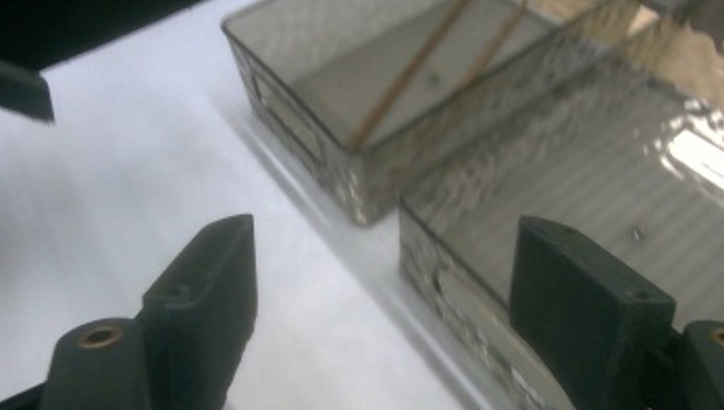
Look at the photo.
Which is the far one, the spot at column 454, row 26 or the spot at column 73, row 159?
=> The spot at column 454, row 26.
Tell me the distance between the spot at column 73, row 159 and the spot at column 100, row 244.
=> Approximately 9 centimeters.
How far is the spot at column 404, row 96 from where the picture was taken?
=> Approximately 36 centimeters.
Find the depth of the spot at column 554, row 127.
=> Approximately 30 centimeters.
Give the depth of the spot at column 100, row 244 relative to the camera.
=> Approximately 30 centimeters.
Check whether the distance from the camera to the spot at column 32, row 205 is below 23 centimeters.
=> No.
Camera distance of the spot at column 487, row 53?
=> Approximately 38 centimeters.
